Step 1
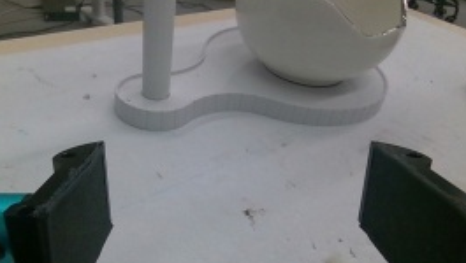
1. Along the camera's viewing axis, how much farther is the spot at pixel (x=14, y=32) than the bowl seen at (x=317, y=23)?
About 148.2 cm further away.
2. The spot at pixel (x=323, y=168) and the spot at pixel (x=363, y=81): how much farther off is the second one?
It's 9.3 cm deeper.
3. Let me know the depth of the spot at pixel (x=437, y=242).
The spot at pixel (x=437, y=242) sits about 8.1 cm away.
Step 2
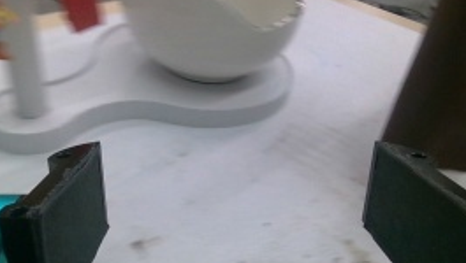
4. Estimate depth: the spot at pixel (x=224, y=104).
I'd say 27.8 cm.
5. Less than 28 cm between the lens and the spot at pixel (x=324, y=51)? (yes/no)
No.
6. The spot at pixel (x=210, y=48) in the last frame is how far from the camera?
Roughly 25.3 cm.
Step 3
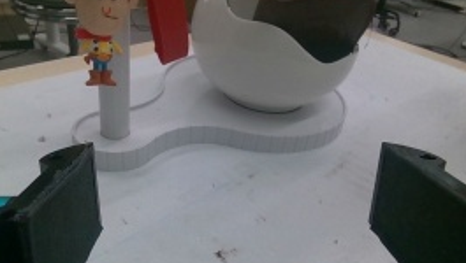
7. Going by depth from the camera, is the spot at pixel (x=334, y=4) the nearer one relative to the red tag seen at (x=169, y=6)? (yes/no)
No.
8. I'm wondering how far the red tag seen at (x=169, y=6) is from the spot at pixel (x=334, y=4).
My estimate is 11.3 cm.
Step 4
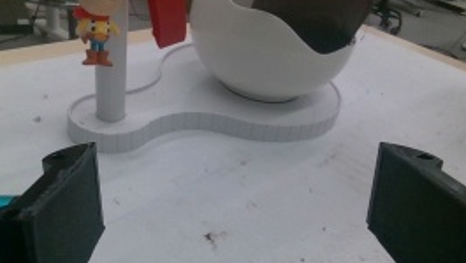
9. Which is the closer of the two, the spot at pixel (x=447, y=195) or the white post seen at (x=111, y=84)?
Going with the spot at pixel (x=447, y=195).
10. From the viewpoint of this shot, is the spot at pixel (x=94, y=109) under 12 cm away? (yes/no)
No.
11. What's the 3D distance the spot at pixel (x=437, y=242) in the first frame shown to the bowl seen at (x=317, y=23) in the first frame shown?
Somewhere around 21.2 cm.
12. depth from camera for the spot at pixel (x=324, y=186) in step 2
The camera is 24.5 cm from the spot at pixel (x=324, y=186) in step 2.
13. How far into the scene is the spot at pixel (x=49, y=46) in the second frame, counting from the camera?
Looks like 30.9 cm.
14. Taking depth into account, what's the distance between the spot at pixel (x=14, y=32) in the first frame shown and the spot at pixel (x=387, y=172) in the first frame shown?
Straight line: 202.1 cm.
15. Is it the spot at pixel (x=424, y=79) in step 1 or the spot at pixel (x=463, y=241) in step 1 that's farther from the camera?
The spot at pixel (x=424, y=79) in step 1 is more distant.
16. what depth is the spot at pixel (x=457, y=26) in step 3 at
327.9 cm from the camera.
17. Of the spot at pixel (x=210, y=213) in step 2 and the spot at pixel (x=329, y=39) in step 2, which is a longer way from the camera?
The spot at pixel (x=329, y=39) in step 2 is the farther one.
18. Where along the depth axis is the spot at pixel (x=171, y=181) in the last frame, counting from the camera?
Roughly 23.9 cm.
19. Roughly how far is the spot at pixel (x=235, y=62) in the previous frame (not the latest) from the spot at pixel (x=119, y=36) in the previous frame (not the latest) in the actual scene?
Looks like 8.9 cm.
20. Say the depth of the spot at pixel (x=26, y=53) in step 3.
About 184.5 cm.
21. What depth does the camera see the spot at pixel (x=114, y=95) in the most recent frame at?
I'd estimate 25.2 cm.
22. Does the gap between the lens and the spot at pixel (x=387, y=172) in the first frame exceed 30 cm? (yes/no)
No.
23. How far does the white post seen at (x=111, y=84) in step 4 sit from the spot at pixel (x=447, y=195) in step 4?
Best guess: 21.4 cm.
